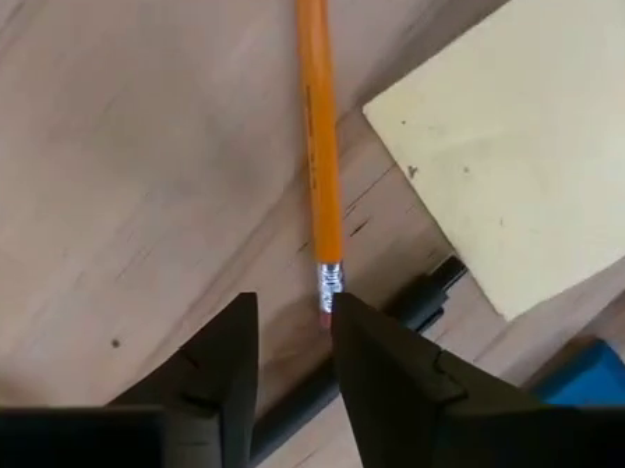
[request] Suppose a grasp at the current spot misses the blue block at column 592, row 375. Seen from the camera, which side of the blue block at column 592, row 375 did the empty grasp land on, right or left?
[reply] left
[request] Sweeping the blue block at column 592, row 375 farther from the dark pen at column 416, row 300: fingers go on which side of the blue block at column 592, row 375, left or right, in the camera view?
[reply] left
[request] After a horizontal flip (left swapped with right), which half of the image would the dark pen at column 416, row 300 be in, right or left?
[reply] left
